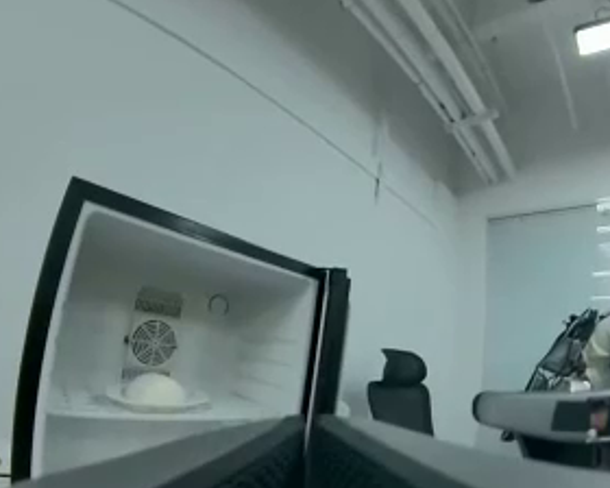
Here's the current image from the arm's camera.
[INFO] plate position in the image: x=155, y=408
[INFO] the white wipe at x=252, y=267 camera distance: white wipe not visible
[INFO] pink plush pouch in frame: no
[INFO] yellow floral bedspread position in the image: not in the image
